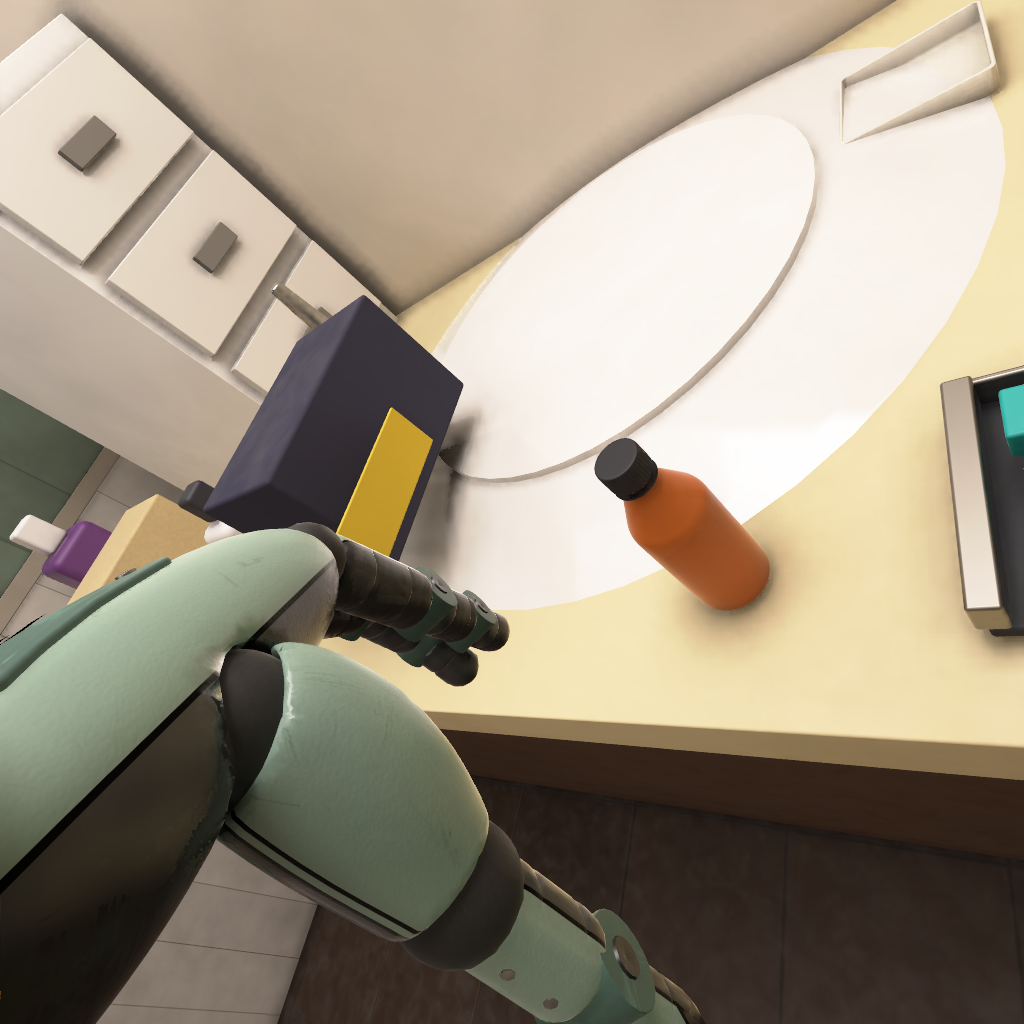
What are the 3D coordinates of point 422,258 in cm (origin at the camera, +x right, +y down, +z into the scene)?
(-15.2, -43.0, 107.4)

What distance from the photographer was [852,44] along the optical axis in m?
0.655

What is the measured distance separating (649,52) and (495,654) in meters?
0.705

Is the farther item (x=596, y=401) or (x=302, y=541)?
(x=596, y=401)

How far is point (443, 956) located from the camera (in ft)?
0.262

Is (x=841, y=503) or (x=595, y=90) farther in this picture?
(x=595, y=90)

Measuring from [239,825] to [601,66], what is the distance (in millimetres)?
904

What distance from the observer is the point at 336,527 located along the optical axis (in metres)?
0.538

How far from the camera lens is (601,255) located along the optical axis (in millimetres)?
706

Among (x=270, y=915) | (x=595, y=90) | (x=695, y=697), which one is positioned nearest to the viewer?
(x=695, y=697)

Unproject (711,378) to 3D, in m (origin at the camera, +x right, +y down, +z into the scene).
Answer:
(0.156, -0.105, 0.497)

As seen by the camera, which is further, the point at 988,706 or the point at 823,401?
the point at 823,401

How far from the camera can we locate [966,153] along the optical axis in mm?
469

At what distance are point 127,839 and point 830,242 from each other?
571 mm

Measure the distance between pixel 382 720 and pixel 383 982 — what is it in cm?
186.8

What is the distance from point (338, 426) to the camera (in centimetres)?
55.4

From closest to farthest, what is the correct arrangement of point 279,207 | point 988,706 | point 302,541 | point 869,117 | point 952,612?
point 302,541 < point 988,706 < point 952,612 < point 869,117 < point 279,207

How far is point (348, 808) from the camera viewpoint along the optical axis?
71 mm

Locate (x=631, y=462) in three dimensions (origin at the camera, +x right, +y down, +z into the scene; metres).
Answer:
(0.062, -0.026, 0.329)

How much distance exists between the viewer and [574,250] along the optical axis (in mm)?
758

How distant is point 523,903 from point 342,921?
201.9 cm

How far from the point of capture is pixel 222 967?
162.7cm

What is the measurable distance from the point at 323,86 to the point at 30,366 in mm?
644
